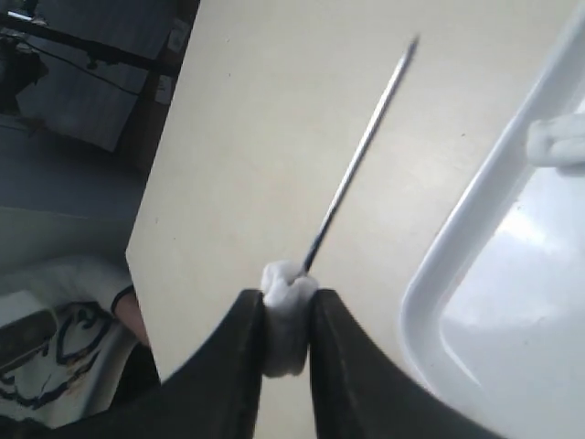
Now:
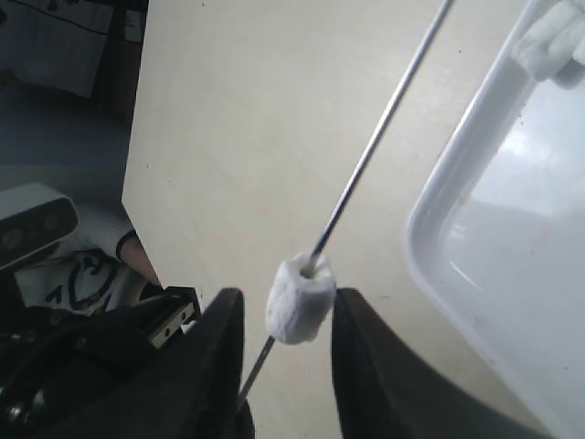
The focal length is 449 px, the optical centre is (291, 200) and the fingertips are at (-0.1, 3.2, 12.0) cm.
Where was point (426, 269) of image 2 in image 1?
[418, 350]
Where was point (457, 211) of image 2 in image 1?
[452, 292]
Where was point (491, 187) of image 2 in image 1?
[488, 268]
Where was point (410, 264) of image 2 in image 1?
[402, 342]
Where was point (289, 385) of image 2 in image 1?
out of view
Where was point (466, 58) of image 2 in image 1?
[469, 142]
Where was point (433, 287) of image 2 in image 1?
[422, 367]
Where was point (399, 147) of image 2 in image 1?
[399, 222]
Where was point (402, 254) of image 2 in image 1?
[395, 331]
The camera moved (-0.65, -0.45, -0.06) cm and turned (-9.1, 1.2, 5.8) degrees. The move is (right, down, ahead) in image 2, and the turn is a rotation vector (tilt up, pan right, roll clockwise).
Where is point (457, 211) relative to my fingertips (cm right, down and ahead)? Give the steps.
Match in image 1: (452, 292)
Lens distortion: small, but the point shifts too little to triangulate reliably
Depth by eye ≈ 21.6 cm
Right of the camera = (x - centre x) · depth / focal length = (457 - 291) · 21.6 / 449 = 8.0 cm
Down from the camera = (y - centre y) · depth / focal length = (211 - 200) · 21.6 / 449 = 0.5 cm
Offset = (right, down, depth) - fingertips = (8.0, 0.5, 21.6) - (-0.1, 3.2, 12.0) = (8.1, -2.7, 9.6) cm
Between the fingers? no
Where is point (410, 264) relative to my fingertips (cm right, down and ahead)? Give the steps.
Match in image 1: (402, 342)
Lens distortion: small
Without the rotation = (402, 342) rotated by (9.1, -1.2, -5.8) degrees = (398, 255)
Shift in x = 398 - 410 = -12 px
Pixels from centre = 398 - 291 = 107 px
Depth = (focal length · move right - pixels from centre · move ahead) / shift = (449 · (-0.65) - 107 · (-0.06)) / (-12) = (-291.85 - (-6.42)) / (-12) = -285.43 / (-12) = 23.8 cm
Right of the camera = (x - centre x) · depth / focal length = (410 - 291) · 23.8 / 449 = 6.3 cm
Down from the camera = (y - centre y) · depth / focal length = (264 - 200) · 23.8 / 449 = 3.4 cm
Offset = (right, down, depth) - fingertips = (6.3, 3.4, 23.8) - (-0.1, 3.2, 12.0) = (6.4, 0.2, 11.8) cm
Between the fingers? no
